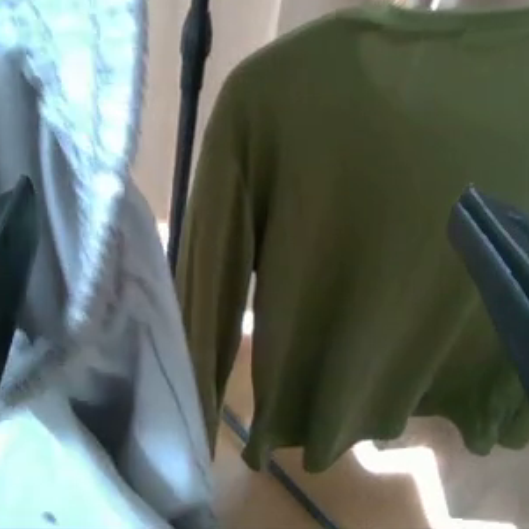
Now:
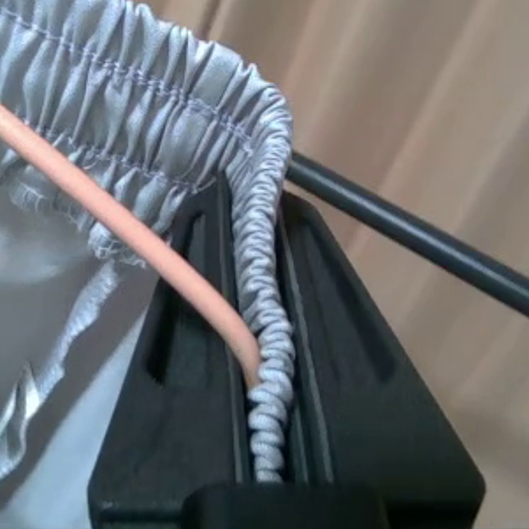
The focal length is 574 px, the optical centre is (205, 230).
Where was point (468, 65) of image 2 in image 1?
out of view
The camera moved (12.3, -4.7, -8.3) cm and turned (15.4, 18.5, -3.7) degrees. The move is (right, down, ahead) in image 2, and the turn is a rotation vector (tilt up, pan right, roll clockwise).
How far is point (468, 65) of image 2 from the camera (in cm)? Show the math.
In image 1: out of view, so can't triangulate
Depth by eye ~ 52.0 cm
